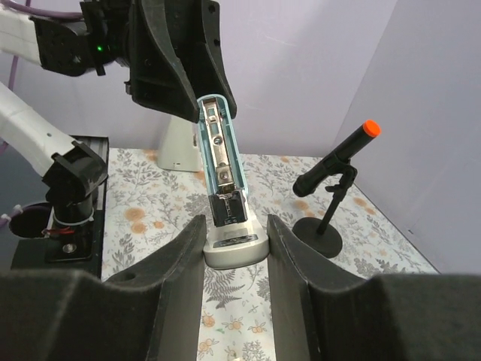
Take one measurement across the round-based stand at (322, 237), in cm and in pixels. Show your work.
Physical span ≈ 10.9 cm
Edges: (298, 221), (340, 249)
Span in the image = √((340 − 298)² + (249 − 221)²) = 50 px
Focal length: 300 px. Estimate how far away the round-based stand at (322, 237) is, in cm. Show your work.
Depth = focal length × physical span ÷ span in the image = 300 × 10.9 ÷ 50 = 65.4 cm
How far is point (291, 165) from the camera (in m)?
0.92
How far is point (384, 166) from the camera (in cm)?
85.2
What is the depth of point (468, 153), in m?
0.65
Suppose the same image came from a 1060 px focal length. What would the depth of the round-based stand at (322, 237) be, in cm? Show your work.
Depth = focal length × physical span ÷ span in the image = 1060 × 10.9 ÷ 50 = 231.1 cm
